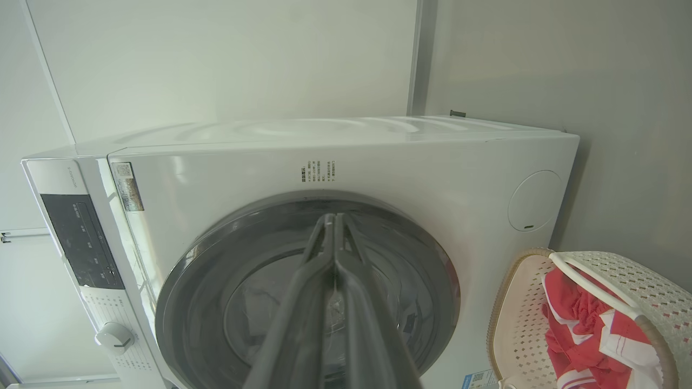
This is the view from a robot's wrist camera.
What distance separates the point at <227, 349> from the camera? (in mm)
Roughly 455 millimeters.
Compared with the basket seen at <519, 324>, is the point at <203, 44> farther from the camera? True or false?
True.
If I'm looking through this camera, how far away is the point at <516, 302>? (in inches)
The point at <516, 302> sits about 17.3 inches away.
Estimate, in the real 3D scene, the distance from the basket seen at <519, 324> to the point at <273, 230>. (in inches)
My estimate is 17.7 inches.
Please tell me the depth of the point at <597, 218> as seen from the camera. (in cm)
41.5 centimeters from the camera.
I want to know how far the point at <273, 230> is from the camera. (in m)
0.373 meters, roughly.
